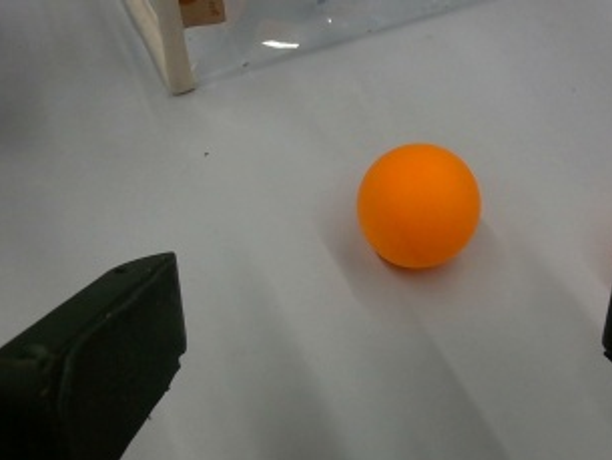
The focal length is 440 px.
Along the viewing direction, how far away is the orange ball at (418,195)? 0.126 m
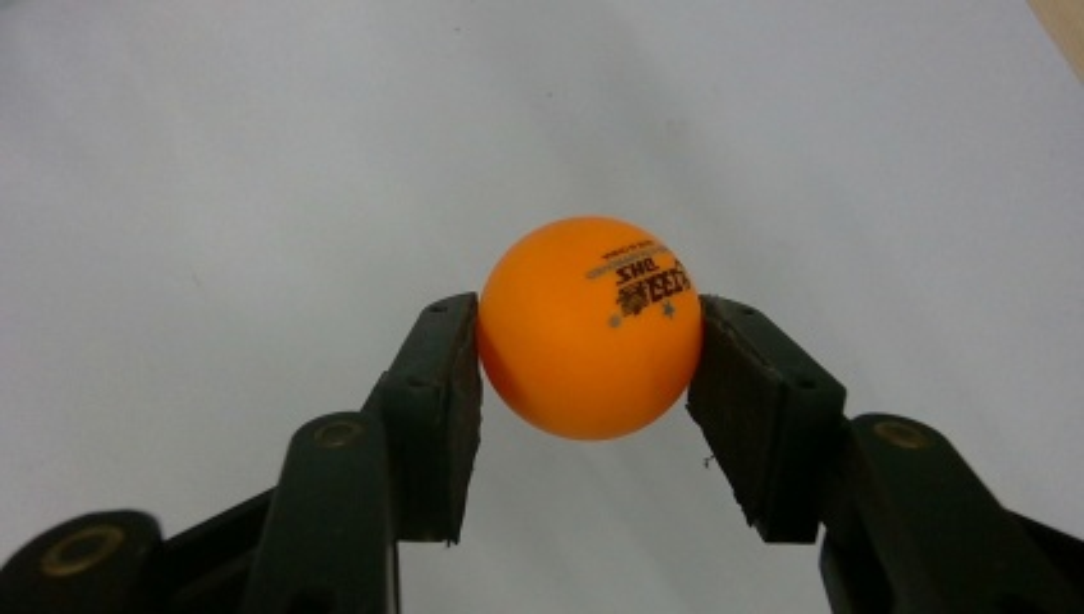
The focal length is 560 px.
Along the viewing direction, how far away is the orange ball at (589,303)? 0.073 m
